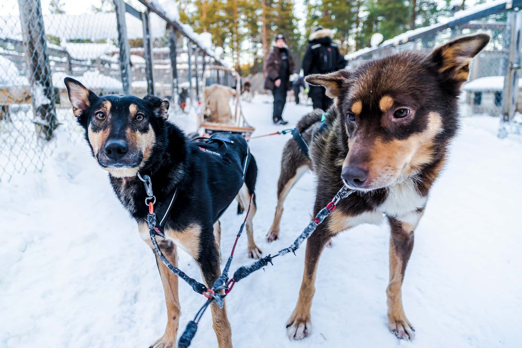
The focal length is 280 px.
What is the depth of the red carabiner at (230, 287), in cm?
143.5
